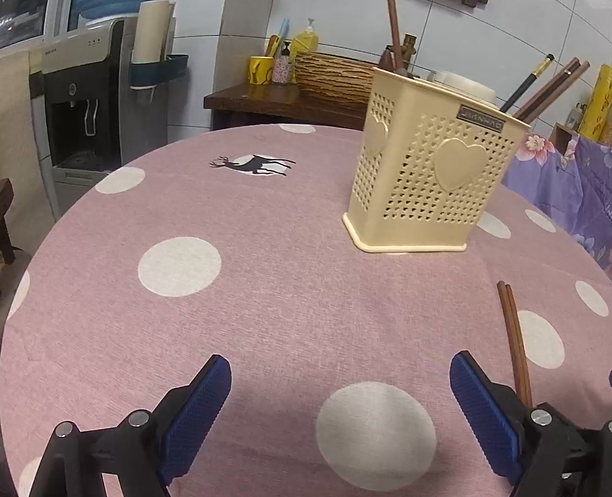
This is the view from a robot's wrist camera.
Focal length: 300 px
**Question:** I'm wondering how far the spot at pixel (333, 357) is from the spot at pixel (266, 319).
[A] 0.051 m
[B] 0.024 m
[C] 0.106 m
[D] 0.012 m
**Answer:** [A] 0.051 m

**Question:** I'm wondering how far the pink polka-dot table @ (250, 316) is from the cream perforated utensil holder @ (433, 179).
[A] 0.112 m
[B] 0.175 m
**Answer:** [B] 0.175 m

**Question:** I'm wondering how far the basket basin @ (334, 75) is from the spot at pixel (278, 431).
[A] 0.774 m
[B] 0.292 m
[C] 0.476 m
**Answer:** [A] 0.774 m

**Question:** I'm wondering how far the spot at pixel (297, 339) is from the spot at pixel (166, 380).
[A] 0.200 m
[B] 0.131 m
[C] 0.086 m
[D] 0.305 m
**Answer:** [C] 0.086 m

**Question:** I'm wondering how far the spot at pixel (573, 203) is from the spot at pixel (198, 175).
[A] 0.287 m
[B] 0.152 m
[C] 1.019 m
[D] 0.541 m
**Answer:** [C] 1.019 m

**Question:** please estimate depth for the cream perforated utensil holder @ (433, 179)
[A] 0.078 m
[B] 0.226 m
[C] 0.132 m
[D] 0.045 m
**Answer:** [B] 0.226 m

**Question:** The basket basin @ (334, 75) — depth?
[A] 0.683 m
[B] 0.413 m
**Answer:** [A] 0.683 m

